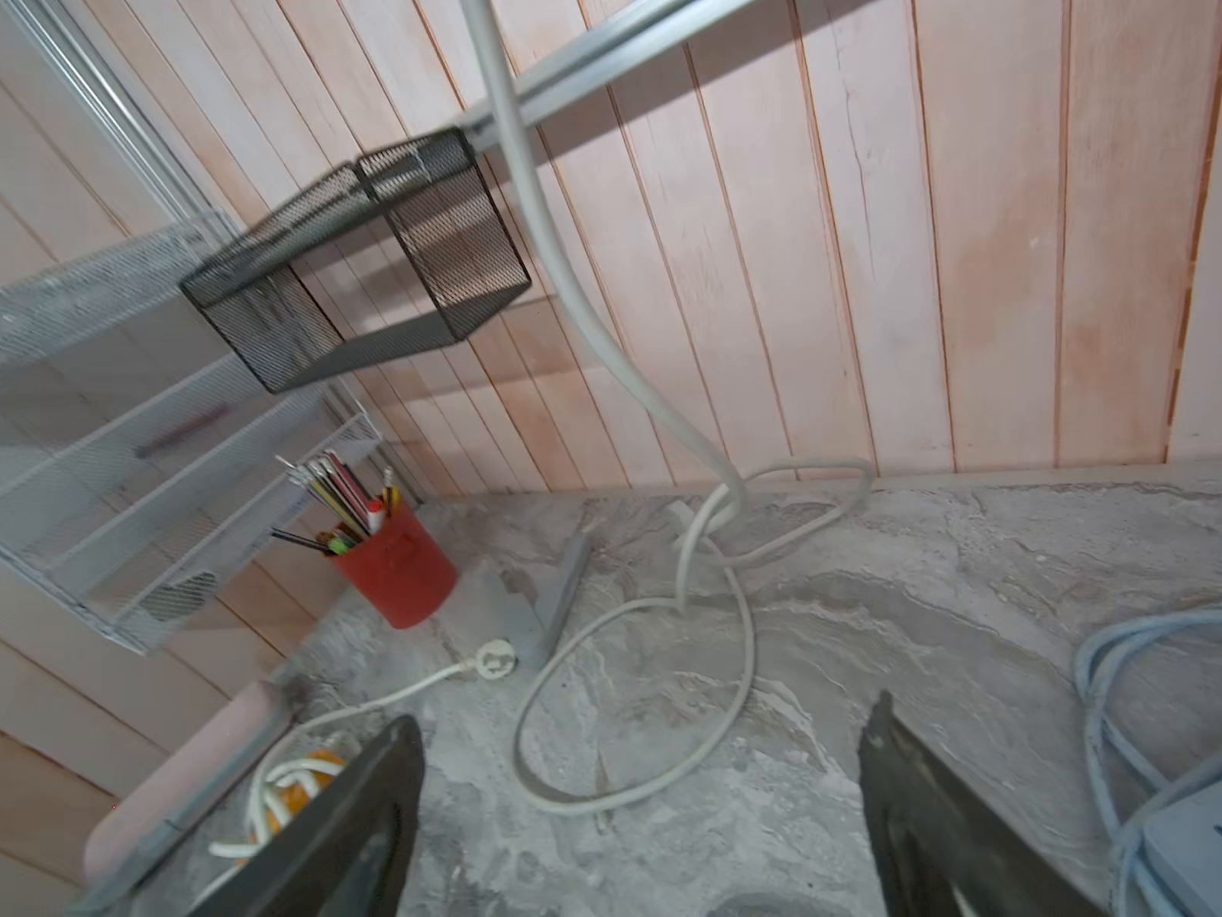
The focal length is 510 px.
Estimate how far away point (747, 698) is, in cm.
37.1
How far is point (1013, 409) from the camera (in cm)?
41.5
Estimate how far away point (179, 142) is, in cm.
60.0
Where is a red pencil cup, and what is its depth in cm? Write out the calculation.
Position in the image: (397, 568)
Endpoints: (372, 537), (430, 613)
Apparent size = sqrt((430 - 372)**2 + (613 - 537)**2) = 96 px
Physical size ~ 10.9 cm
Distance from the camera = focal length * physical size / apparent size = 510 * 10.9 / 96 = 57.9 cm
